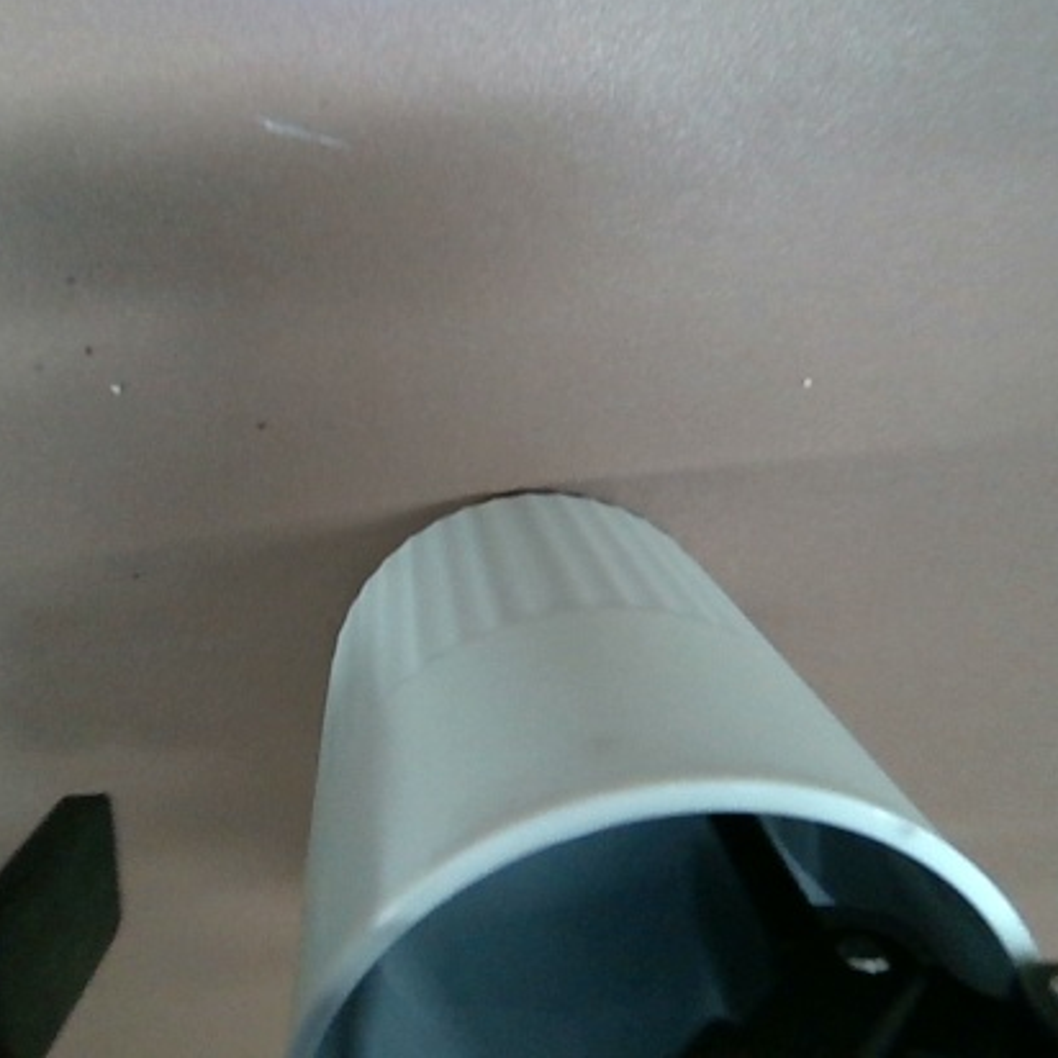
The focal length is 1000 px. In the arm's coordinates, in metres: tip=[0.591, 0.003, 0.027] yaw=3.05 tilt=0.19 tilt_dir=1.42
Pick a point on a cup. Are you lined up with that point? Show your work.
Cup: at (530, 702)
Where the gripper would land: (417, 689)
Offset right in the picture ~ 0.018 m
Offset up in the picture ~ 0.041 m
Picture right, in the arm's axes = (cos(yaw), sin(yaw)) = (cos(3.05), sin(3.05)) = (-0.996, 0.091)
Picture up, in the arm's axes = (-sin(yaw), cos(yaw)) = (-0.091, -0.996)
Move = offset right * picture right + offset up * picture up = 0.018 * (-0.996, 0.091) + 0.041 * (-0.091, -0.996) = (-0.022, -0.039) m
New position = tip + move = (0.591, 0.003) + (-0.022, -0.039) = (0.569, -0.036) m
Length of the move = sqrt((-0.022)**2 + (-0.039)**2) = 0.045 m
Lined up (within 0.02 m)? 0.045 >= 0.02, so no
